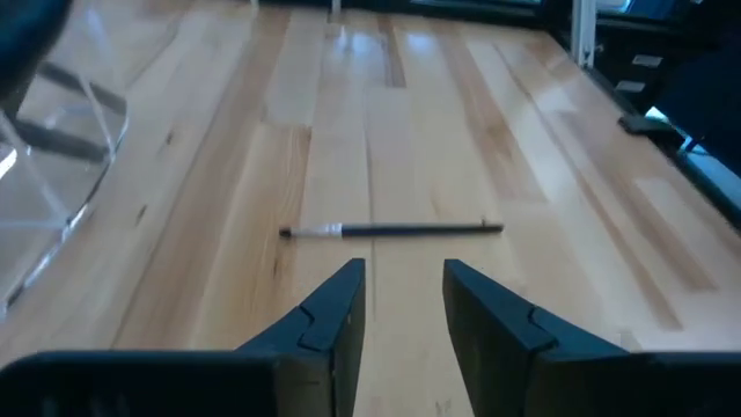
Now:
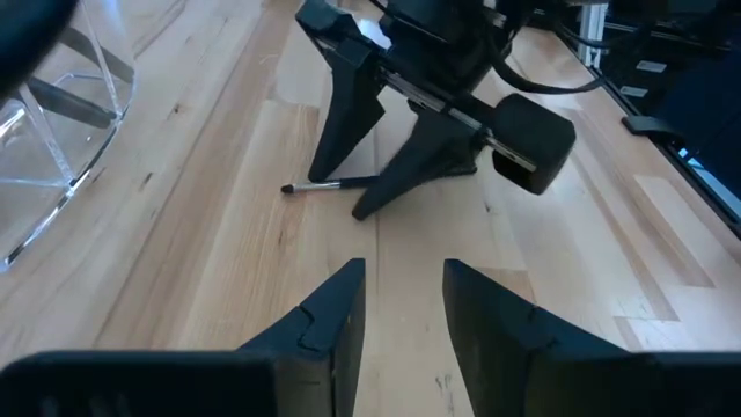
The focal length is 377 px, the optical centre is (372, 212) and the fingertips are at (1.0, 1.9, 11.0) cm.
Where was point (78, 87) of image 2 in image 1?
[68, 124]
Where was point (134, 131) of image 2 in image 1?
[128, 164]
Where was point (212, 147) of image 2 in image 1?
[206, 176]
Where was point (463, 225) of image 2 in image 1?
[460, 242]
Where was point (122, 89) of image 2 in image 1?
[113, 122]
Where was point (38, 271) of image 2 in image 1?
[41, 311]
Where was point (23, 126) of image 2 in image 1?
[17, 169]
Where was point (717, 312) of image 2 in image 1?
[720, 317]
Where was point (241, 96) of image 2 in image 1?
[234, 121]
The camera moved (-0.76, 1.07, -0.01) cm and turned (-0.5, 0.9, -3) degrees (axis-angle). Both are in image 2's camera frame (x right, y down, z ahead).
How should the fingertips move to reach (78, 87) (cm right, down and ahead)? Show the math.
In image 1: (68, 124)
Lens distortion: small
Without the rotation = (68, 124) rotated by (0.5, -0.9, 3) degrees = (63, 103)
Disparity in y = 103 − 87 = 16 px
Pixels from centre = 103 − 212 = -109 px
Depth = (focal length × move down − pixels from centre × move ahead) ÷ disparity = (377 × 1.07 − (-109) × (-0.01)) ÷ 16 = (403.39 − 1.09) ÷ 16 = 402.3 ÷ 16 = 25.1 cm
Right of the camera ≈ -19.9 cm
Down from the camera ≈ -8.4 cm
Offset = (right, down, depth) − fingertips = (-19.9, -8.4, 25.1) − (1.0, 1.9, 11.0) = (-20.9, -10.3, 14.1) cm
If I closed now, would that point be between the fingertips? no
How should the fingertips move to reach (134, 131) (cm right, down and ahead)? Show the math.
In image 1: (128, 164)
Lens distortion: small
Without the rotation = (128, 164) rotated by (0.5, -0.9, 3) degrees = (122, 147)
Disparity in y = 147 − 131 = 16 px
Pixels from centre = 147 − 212 = -65 px
Depth = (focal length × move down − pixels from centre × move ahead) ÷ disparity = (377 × 1.07 − (-65) × (-0.01)) ÷ 16 = (403.39 − 0.65) ÷ 16 = 402.74 ÷ 16 = 25.2 cm
Right of the camera ≈ -16.2 cm
Down from the camera ≈ -5.4 cm
Offset = (right, down, depth) − fingertips = (-16.2, -5.4, 25.2) − (1.0, 1.9, 11.0) = (-17.2, -7.3, 14.2) cm
If I closed now, would that point be between the fingertips? no
